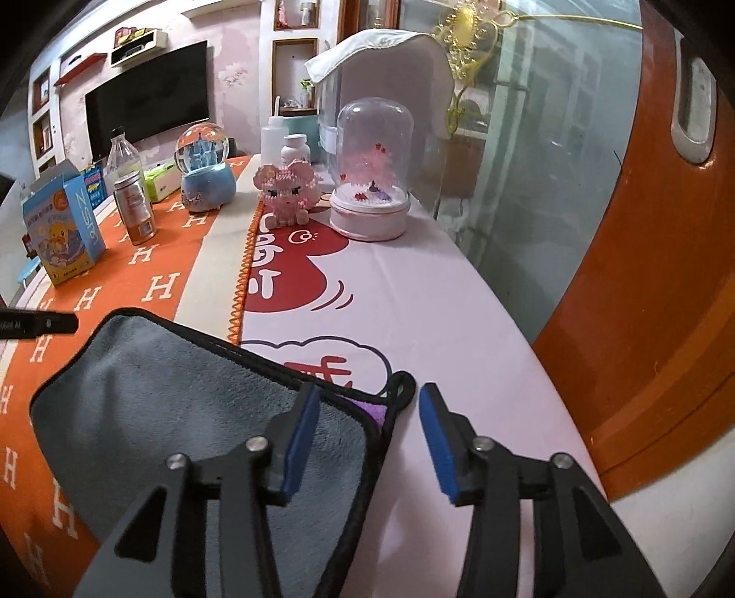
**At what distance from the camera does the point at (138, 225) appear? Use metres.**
Around 0.309 m.

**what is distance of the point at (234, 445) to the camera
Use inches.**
Maybe 5.8 in.

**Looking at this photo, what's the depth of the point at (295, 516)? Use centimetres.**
Maybe 12.2 cm.

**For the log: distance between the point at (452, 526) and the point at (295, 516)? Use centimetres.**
It's about 9.3 cm.

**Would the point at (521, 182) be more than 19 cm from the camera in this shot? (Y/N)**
Y

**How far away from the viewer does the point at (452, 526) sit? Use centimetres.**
Somewhere near 12.9 cm.

